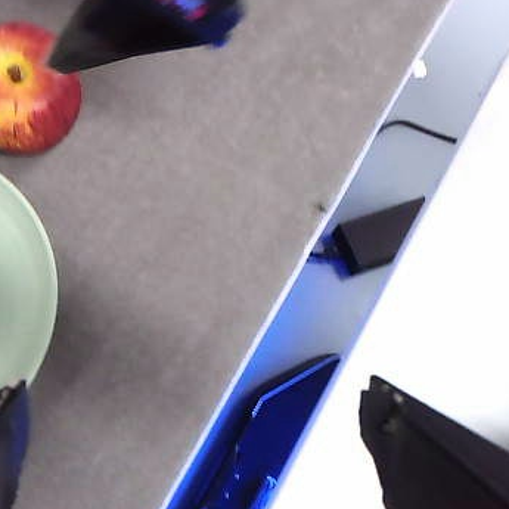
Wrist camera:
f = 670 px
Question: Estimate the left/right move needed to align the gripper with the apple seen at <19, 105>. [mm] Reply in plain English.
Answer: Compared with the fingertips, the apple seen at <19, 105> sits off to the side by 99 mm left.

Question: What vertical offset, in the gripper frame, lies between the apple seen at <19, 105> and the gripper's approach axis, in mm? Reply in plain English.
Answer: In the wrist camera image, the vertical offset of the apple seen at <19, 105> from the gripper's pointing line is 24 mm up.

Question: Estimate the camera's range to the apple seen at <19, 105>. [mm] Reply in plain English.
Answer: From the viewpoint of this photo, the apple seen at <19, 105> is 375 mm away.

